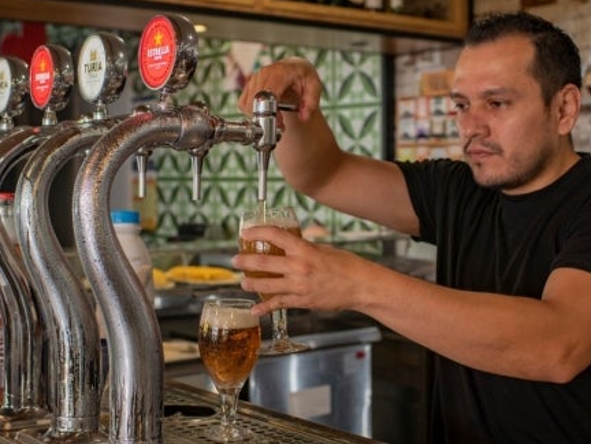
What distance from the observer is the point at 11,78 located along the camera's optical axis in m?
1.55

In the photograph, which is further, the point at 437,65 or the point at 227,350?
the point at 437,65

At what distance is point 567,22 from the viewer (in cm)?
493

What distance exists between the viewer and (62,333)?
4.19 feet

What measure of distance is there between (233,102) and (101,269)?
239 inches

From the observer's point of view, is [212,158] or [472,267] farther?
[212,158]

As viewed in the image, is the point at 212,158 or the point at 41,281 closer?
the point at 41,281

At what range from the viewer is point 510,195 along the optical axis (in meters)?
1.93

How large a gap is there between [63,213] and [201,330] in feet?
11.4

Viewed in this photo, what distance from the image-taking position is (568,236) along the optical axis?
1.76 m

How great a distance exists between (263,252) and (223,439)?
0.87ft

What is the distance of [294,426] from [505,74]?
2.61ft

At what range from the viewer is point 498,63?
184 cm

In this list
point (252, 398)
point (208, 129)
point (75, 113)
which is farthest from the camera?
point (75, 113)

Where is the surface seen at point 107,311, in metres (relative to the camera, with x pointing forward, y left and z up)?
(1.17, 0.22, -0.11)

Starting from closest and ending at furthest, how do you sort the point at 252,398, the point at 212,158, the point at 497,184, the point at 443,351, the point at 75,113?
the point at 443,351
the point at 497,184
the point at 252,398
the point at 75,113
the point at 212,158

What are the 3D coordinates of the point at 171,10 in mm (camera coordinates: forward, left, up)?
(4257, 530, 906)

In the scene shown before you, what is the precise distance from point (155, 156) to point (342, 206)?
18.4 ft

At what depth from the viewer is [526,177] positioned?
1.87 meters

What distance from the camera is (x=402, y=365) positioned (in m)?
4.02

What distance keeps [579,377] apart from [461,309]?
0.42 m

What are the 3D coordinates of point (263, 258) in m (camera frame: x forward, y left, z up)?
(1.29, 0.04, -0.05)

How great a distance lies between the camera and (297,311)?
3.44 metres
